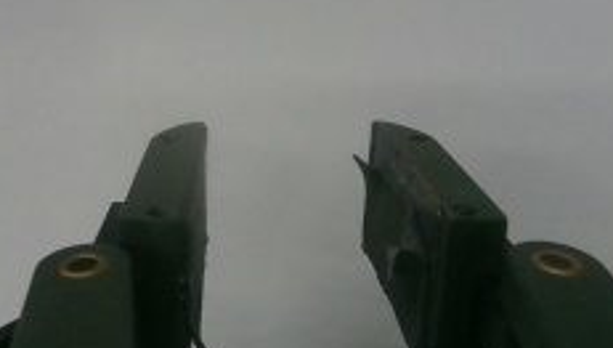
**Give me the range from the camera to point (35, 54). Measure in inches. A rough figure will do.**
Approximately 8 inches

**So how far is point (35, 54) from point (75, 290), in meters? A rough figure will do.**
Approximately 0.16 meters

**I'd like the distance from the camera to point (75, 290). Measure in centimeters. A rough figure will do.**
Approximately 6 centimeters

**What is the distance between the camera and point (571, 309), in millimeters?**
Approximately 67 millimeters

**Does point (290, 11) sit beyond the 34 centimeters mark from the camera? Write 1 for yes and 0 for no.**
0

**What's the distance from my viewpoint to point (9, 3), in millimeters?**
Approximately 216 millimeters

